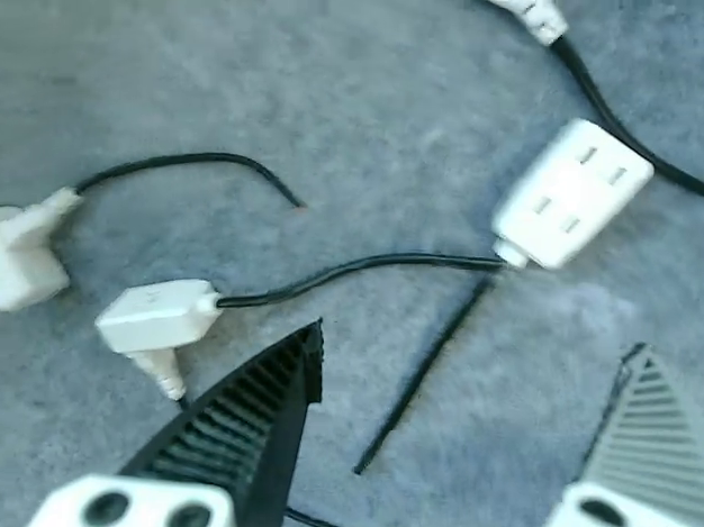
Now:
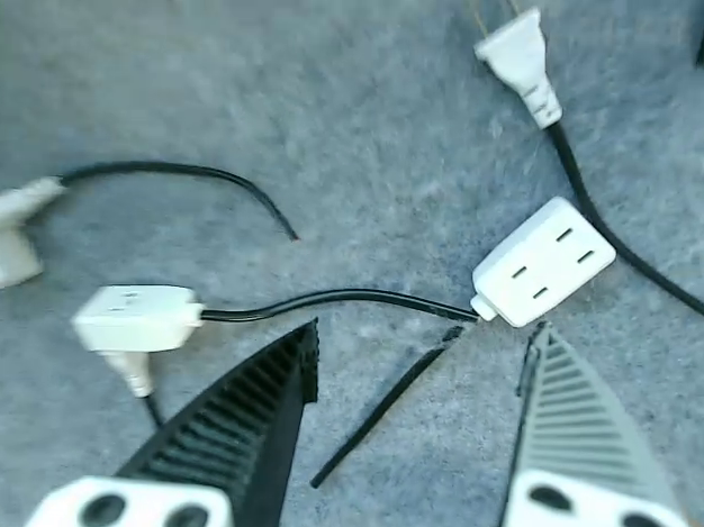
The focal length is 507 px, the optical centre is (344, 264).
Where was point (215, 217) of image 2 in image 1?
[224, 203]
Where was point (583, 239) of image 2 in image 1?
[612, 159]
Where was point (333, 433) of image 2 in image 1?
[372, 414]
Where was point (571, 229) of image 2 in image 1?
[596, 148]
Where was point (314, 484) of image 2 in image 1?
[357, 471]
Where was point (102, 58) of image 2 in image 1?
[97, 62]
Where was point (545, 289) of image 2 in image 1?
[578, 221]
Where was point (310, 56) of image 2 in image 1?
[293, 20]
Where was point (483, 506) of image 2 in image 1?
[549, 479]
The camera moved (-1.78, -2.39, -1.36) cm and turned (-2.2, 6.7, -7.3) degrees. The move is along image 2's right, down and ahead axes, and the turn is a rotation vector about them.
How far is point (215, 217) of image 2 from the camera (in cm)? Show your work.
In image 1: (224, 203)
Lens distortion: small
Without the rotation = (224, 203) rotated by (2.2, -6.7, 7.3) degrees = (169, 161)
Disparity in y = 161 - 217 = -56 px
Pixels from centre = 161 - 264 = -103 px
Depth = (focal length · move down - pixels from centre · move ahead) / disparity = (507 · (-2.39) - (-103) · (-1.36)) / (-56) = (-1211.73 - 140.08) / (-56) = -1351.81 / (-56) = 24.1 cm
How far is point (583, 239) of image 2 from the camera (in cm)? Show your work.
In image 1: (612, 159)
Lens distortion: small
Without the rotation = (612, 159) rotated by (2.2, -6.7, 7.3) degrees = (554, 175)
Disparity in y = 175 - 239 = -64 px
Pixels from centre = 175 - 264 = -89 px
Depth = (focal length · move down - pixels from centre · move ahead) / disparity = (507 · (-2.39) - (-89) · (-1.36)) / (-64) = (-1211.73 - 121.04) / (-64) = -1332.77 / (-64) = 20.8 cm
